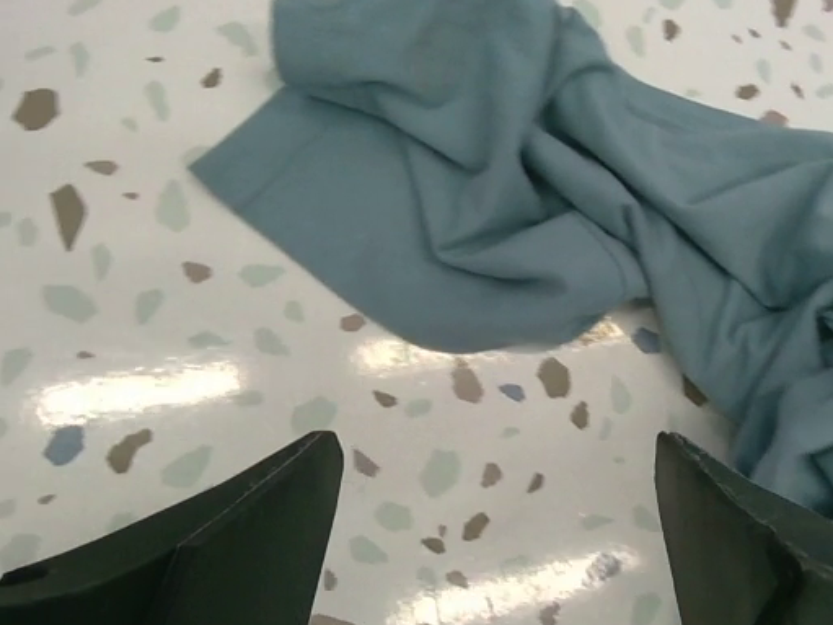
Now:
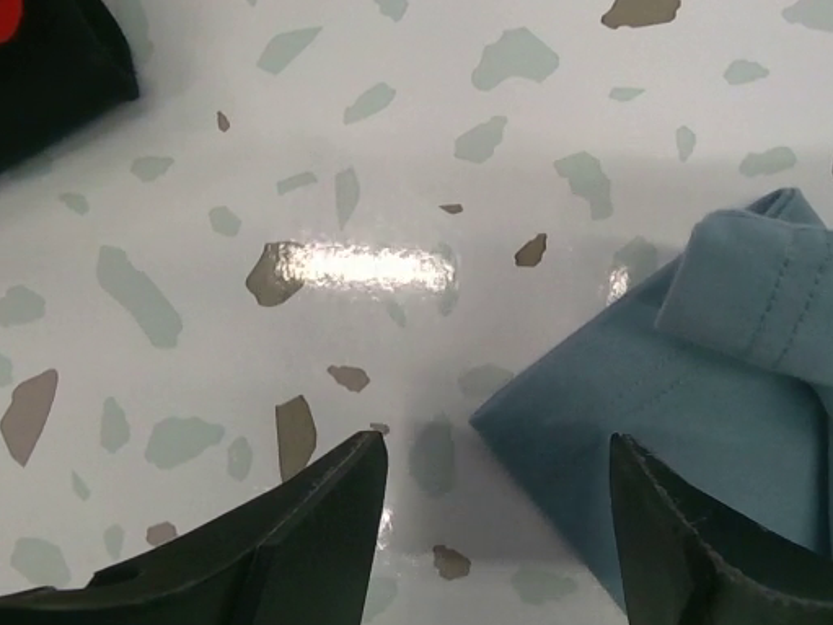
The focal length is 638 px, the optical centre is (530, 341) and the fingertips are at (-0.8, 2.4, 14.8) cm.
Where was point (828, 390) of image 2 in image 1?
[376, 94]
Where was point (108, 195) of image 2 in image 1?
out of view
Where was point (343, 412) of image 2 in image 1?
[102, 190]
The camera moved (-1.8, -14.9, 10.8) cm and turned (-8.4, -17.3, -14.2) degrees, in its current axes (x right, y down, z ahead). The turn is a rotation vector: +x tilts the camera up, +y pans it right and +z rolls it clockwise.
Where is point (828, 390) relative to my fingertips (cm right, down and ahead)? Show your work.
In image 1: (376, 94)
Lens distortion: small
With the camera's turn undone = (376, 94) rotated by (8.4, 17.3, 14.2) degrees = (647, -25)
Disparity in y = -25 - 390 = -415 px
Pixels from centre = -25 - 341 = -366 px
Depth = (focal length * move down - pixels from centre * move ahead) / disparity = (638 * (-14.9) - (-366) * 10.8) / (-415) = (-9506.2 - (-3952.8)) / (-415) = -5553.4 / (-415) = 13.4 cm
Right of the camera = (x - centre x) * depth / focal length = (828 - 530) * 13.4 / 638 = 6.3 cm
Down from the camera = (y - centre y) * depth / focal length = (390 - 341) * 13.4 / 638 = 1.0 cm
From the fingertips = (right, down, depth) - fingertips = (6.3, 1.0, 13.4) - (-0.8, 2.4, 14.8) = (7.1, -1.4, -1.4) cm
Between the fingers? no
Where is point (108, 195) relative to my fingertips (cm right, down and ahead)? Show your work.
In image 1: out of view, so can't triangulate
Depth: about 16.7 cm
Right of the camera: about -11.2 cm
Down from the camera: about -3.9 cm
From the fingertips = (right, down, depth) - fingertips = (-11.2, -3.9, 16.7) - (-0.8, 2.4, 14.8) = (-10.4, -6.3, 1.9) cm
Between the fingers? no
